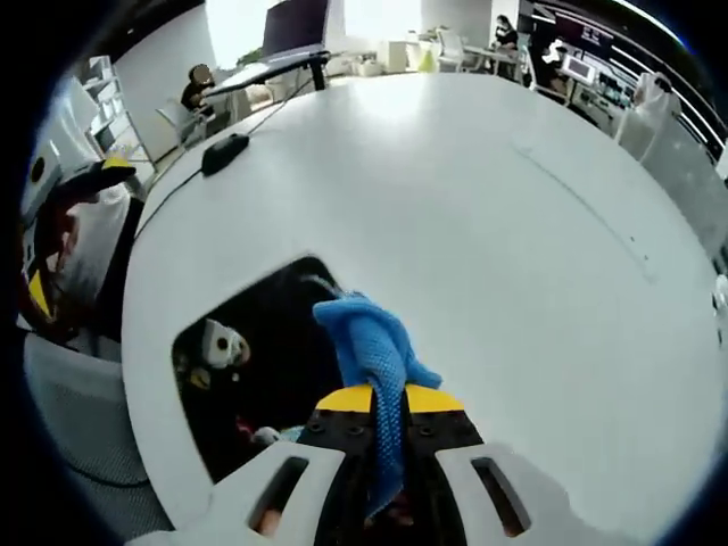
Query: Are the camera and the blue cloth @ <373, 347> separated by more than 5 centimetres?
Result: yes
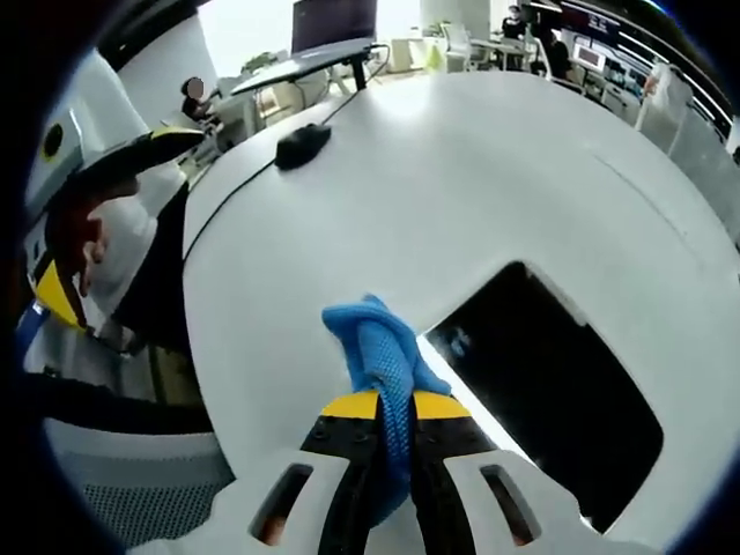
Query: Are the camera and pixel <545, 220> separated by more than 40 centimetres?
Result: no
